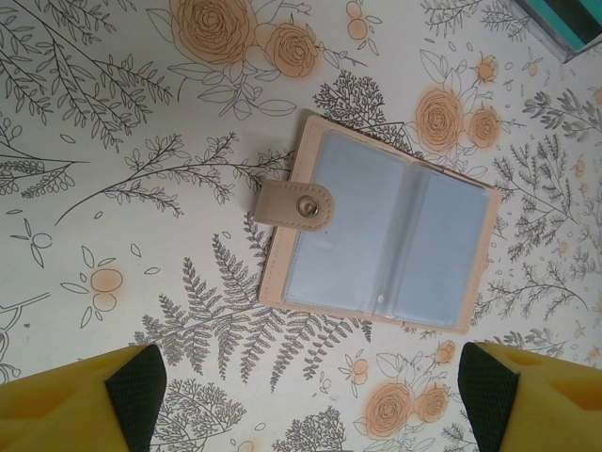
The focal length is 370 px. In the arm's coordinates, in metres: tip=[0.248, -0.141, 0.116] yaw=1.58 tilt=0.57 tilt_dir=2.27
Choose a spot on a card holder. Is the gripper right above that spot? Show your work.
Card holder: pixel (376, 240)
Spot straight below the gripper: (219, 276)
Offset right in the picture ≈ 0.090 m
Offset up in the picture ≈ 0.013 m
Picture right, in the arm's axes = (cos(yaw), sin(yaw)) = (cos(1.58), sin(1.58)) = (-0.009, 1.000)
Picture up, in the arm's axes = (-sin(yaw), cos(yaw)) = (-1.000, -0.009)
Move = offset right · picture right + offset up · picture up = 0.090 · (-0.009, 1.000) + 0.013 · (-1.000, -0.009) = (-0.014, 0.090) m
New position = tip + move = (0.248, -0.141) + (-0.014, 0.090) = (0.234, -0.051) m
Length of the move = √((-0.014)² + 0.090²) = 0.091 m
Lined up (within 0.02 m)? 0.091 ≥ 0.02, so no
